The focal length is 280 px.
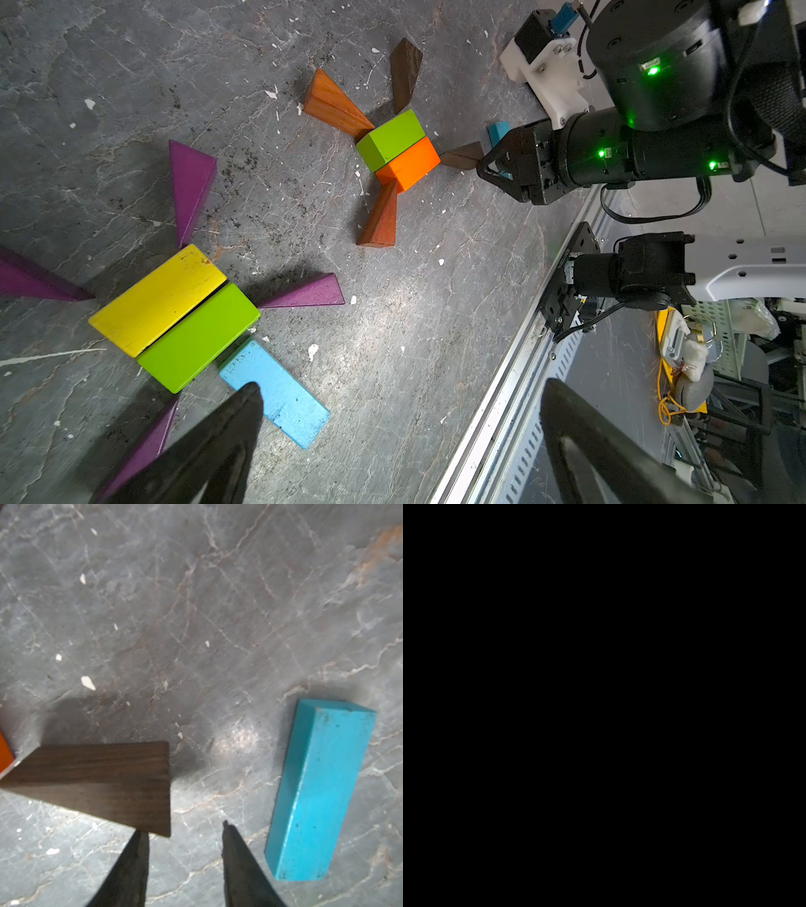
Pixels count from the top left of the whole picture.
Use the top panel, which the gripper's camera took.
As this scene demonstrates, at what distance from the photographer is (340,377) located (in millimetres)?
245

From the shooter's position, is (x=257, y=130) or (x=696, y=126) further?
(x=257, y=130)

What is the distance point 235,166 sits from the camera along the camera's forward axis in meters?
0.22

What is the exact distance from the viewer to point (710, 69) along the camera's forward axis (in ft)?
0.46

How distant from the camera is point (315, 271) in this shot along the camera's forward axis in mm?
242

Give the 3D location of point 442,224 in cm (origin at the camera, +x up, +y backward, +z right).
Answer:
(1.8, -32.4, 4.7)

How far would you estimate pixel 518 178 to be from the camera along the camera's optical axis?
0.26 m

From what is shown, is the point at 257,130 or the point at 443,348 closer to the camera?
the point at 257,130

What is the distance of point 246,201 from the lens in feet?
0.71

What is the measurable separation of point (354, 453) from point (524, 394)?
0.794 feet

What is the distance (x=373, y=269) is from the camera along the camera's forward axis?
0.895 ft

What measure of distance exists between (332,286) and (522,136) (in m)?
0.20

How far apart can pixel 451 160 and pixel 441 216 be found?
6.1 cm

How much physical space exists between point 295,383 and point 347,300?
2.90 inches

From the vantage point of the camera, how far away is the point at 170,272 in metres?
0.17

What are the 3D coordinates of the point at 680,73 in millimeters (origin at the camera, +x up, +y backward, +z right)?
(80, -143, 143)

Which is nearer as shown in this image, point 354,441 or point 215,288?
point 215,288
